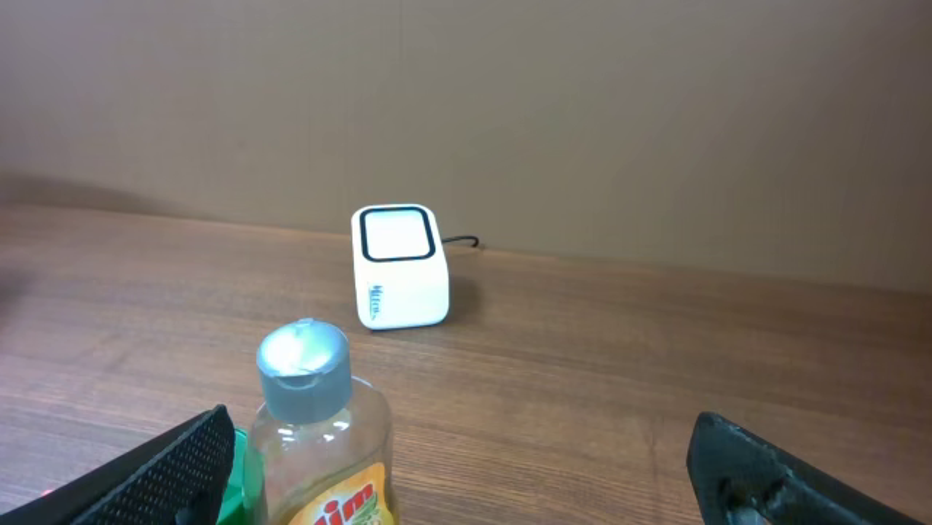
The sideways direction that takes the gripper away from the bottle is right.
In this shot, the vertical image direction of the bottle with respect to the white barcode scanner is down.
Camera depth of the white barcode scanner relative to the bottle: farther.
